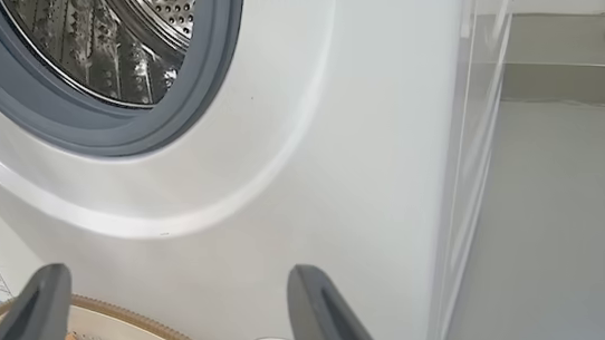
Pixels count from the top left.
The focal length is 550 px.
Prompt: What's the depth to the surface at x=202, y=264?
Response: About 46.8 centimetres.

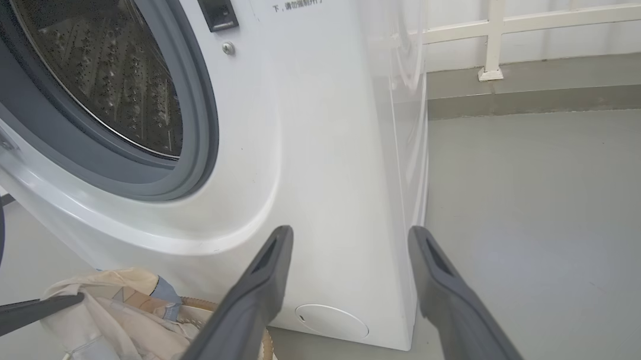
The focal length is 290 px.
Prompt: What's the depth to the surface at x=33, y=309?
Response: About 27.6 centimetres.

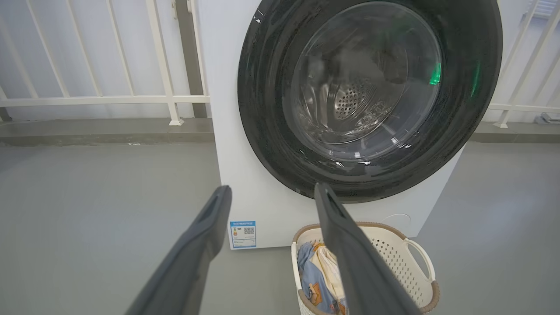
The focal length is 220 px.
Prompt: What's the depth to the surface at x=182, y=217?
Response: About 73.5 centimetres.

